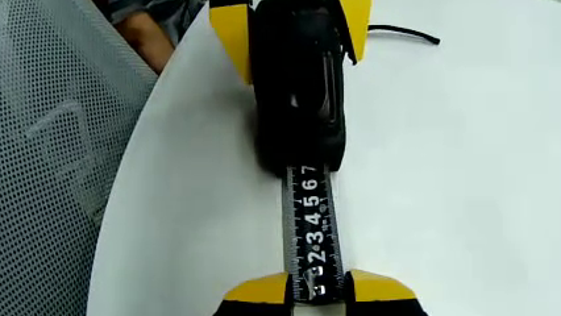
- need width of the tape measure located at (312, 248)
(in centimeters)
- 2.5 centimeters
